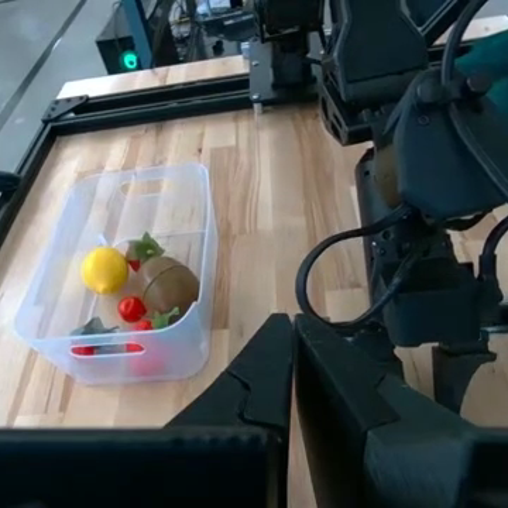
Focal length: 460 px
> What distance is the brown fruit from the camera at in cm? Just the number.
39.9
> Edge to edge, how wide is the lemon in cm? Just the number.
4.3
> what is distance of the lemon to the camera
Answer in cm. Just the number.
41.9
